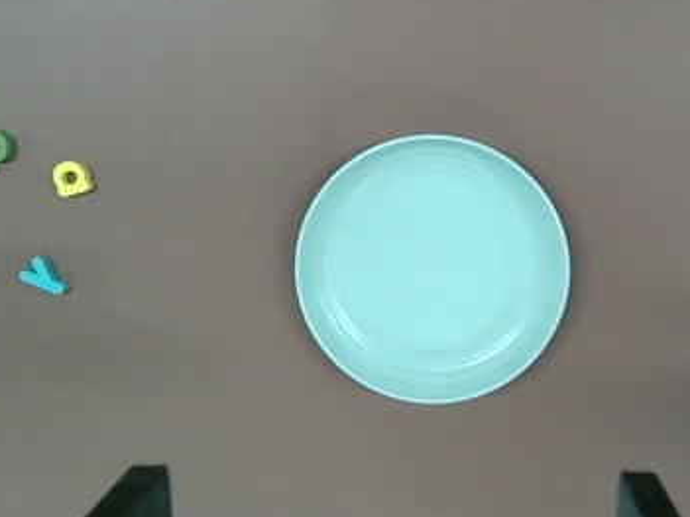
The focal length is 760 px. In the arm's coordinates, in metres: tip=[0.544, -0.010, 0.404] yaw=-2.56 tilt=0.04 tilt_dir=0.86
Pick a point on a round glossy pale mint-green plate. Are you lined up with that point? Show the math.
Round glossy pale mint-green plate: pixel (431, 242)
Where the gripper would land: (451, 223)
Offset right in the image: about -0.015 m
Offset up in the image: about -0.014 m
Image right, in the arm's axes = (cos(yaw), sin(yaw)) = (cos(-2.56), sin(-2.56)) = (-0.836, -0.549)
Image up, in the arm's axes = (-sin(yaw), cos(yaw)) = (0.549, -0.836)
Move = offset right * image right + offset up * image up = -0.015 * (-0.836, -0.549) + (-0.014) * (0.549, -0.836) = (0.005, 0.020) m
Target = tip + move = (0.544, -0.010) + (0.005, 0.020) = (0.549, 0.010) m
Length of the move = sqrt(0.005^2 + 0.020^2) = 0.021 m
Lined up (within 0.02 m)? 0.021 >= 0.02, so no
